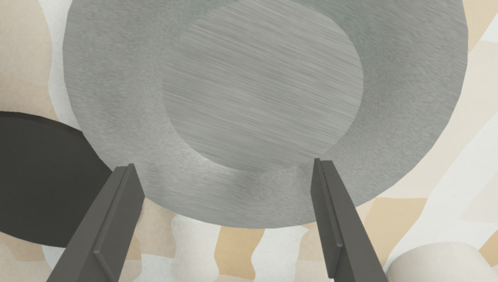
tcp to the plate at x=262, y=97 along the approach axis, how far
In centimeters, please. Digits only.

2.7

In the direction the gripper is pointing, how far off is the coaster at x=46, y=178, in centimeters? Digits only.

2.8

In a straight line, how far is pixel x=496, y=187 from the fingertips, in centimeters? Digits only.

14.6

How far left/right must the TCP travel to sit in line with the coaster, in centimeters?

left: 9.0

